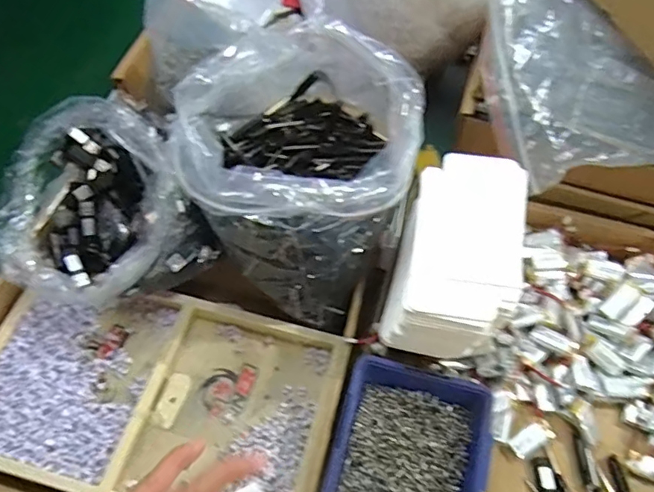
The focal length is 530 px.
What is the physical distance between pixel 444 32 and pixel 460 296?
34.5 cm

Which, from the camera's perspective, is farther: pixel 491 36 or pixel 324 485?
pixel 491 36

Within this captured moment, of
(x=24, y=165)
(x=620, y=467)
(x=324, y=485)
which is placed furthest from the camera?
(x=24, y=165)

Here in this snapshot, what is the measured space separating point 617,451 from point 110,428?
1.525 ft

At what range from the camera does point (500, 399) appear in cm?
47.2

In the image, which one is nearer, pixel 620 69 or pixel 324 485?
pixel 324 485

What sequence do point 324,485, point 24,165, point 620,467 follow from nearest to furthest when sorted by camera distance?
point 324,485
point 620,467
point 24,165

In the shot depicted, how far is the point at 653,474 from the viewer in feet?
1.537

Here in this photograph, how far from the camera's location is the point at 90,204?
22.76 inches

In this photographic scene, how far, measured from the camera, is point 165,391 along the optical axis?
1.671ft

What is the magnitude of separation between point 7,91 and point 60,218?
0.449 m

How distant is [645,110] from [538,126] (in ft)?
0.323

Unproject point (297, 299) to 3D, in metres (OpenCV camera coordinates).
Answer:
(-0.028, 0.051, 0.510)

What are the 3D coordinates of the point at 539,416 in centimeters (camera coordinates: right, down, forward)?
(20.3, 16.3, 50.3)

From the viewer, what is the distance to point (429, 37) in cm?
63.0

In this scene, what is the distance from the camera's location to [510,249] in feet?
1.506

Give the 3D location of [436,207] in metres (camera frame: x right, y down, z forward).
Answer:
(0.099, -0.035, 0.481)

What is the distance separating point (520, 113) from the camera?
1.670 feet

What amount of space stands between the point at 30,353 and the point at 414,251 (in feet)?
1.240

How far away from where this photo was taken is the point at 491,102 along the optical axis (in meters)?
0.523

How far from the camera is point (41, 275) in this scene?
19.85 inches

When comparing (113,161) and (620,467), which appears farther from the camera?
(113,161)

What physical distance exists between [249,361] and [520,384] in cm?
26.6
